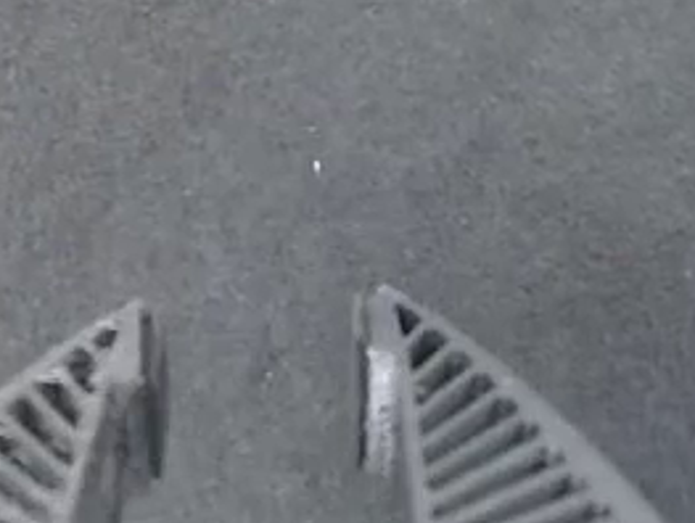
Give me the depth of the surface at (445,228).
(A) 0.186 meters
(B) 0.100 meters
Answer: A
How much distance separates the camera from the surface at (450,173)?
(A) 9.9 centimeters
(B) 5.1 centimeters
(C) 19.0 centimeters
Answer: C
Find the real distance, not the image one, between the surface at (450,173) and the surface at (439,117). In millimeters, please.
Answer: 10 millimeters
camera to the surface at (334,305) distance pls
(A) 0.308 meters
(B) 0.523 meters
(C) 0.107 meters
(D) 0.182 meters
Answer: D
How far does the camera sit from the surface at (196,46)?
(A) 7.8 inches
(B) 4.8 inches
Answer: A
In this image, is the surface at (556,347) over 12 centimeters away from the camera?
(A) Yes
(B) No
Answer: A
